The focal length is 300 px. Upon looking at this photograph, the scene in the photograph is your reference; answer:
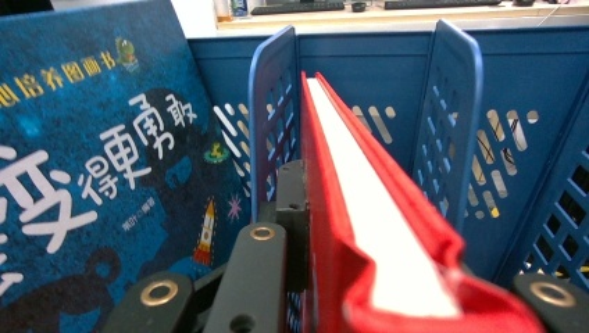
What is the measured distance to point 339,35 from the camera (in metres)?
0.180

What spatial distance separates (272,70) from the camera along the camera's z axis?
139 mm

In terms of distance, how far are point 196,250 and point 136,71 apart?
10.8cm

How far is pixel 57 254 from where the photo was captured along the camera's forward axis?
0.112 metres

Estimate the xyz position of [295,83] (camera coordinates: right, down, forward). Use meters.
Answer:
(0.001, -0.052, 0.191)

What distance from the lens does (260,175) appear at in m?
0.127

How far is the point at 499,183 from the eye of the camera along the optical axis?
0.676 ft

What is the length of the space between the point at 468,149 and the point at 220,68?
0.162m

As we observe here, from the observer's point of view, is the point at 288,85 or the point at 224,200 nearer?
the point at 288,85

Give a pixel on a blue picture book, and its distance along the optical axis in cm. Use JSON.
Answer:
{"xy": [104, 172], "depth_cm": 13.2}

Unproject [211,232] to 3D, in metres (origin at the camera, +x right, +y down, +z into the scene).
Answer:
(-0.055, 0.045, 0.203)

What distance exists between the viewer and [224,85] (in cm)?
21.3

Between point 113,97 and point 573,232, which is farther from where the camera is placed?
point 573,232

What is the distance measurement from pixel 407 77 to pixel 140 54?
152 mm

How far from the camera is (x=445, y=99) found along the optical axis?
14.2cm

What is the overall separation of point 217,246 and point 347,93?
0.136 meters

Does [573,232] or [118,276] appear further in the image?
[573,232]

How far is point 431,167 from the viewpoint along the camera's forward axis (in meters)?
0.164
